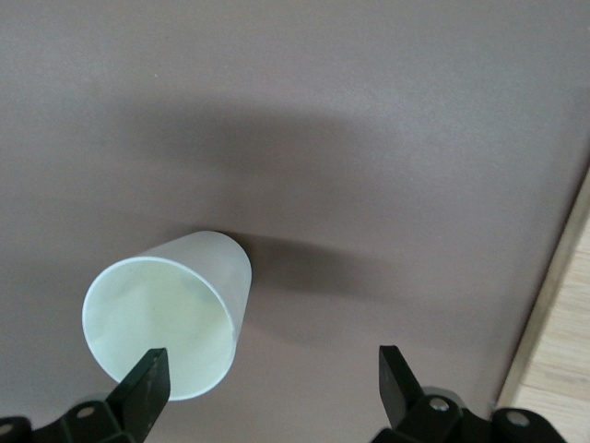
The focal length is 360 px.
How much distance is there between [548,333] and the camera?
0.22 metres

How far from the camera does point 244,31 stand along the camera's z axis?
0.21m

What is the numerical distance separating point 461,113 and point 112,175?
223 mm

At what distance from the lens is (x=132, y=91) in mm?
222

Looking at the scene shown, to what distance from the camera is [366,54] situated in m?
0.20

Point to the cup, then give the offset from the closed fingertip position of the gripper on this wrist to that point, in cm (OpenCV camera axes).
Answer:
(171,318), offset (-6.8, 0.0, 5.7)

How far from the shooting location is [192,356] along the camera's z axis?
0.662 feet

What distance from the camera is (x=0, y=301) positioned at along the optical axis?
0.27 m

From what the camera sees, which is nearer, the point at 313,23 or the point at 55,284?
the point at 313,23

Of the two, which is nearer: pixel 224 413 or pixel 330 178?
pixel 330 178

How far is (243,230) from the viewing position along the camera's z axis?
0.778ft

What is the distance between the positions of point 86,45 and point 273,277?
18.7 centimetres

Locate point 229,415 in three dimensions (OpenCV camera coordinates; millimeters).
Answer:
(-53, 150, 276)

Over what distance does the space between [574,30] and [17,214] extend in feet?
1.20

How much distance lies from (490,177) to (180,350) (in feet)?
0.69

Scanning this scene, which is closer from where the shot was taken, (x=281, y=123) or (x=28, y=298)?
(x=281, y=123)

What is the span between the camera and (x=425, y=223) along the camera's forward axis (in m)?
0.22

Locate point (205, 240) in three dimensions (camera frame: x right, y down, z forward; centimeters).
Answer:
(-5.5, 1.0, 21.2)
